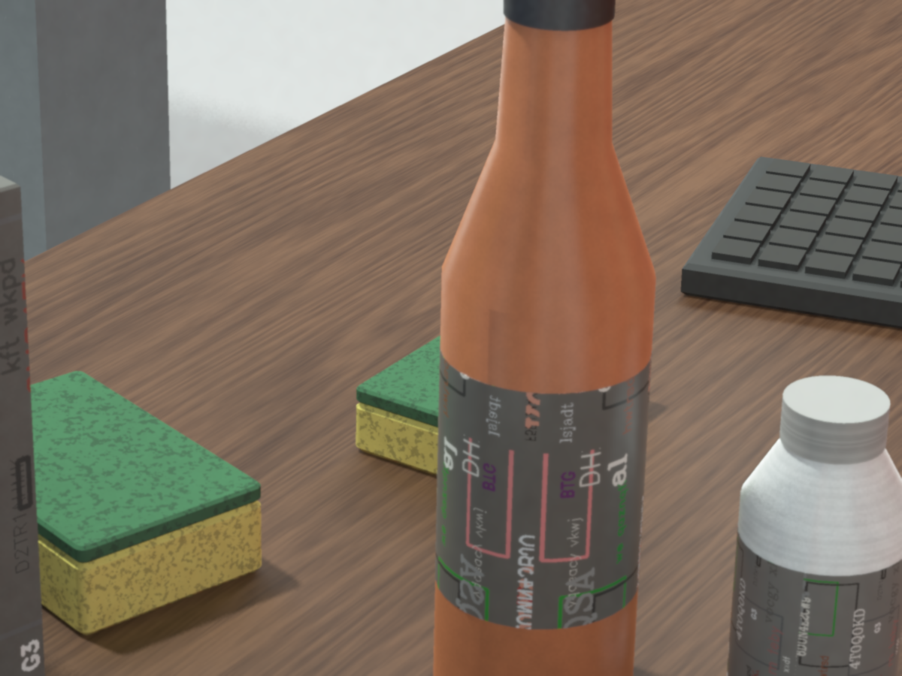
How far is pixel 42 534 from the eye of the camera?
0.842 m

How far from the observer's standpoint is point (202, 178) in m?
1.189

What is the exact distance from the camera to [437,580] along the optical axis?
79.5 cm

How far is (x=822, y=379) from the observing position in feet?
2.541

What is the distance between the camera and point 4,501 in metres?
0.767

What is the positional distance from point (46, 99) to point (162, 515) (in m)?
1.734

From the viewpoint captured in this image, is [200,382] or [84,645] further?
[200,382]

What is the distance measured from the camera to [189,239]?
3.696 feet

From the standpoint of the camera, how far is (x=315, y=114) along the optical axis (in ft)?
11.816

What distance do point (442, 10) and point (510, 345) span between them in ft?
10.850

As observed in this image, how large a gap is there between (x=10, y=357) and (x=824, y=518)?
230 millimetres

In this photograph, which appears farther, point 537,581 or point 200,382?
point 200,382

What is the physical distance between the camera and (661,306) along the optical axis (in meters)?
1.075

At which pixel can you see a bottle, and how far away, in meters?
(821, 541), 0.755 meters

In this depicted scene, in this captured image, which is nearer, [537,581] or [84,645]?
[537,581]

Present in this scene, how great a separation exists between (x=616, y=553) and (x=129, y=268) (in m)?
0.381

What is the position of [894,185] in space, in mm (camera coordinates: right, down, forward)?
(189, -65, 1157)

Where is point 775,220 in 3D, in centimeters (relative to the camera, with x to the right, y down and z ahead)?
(13.3, -4.8, 111.6)
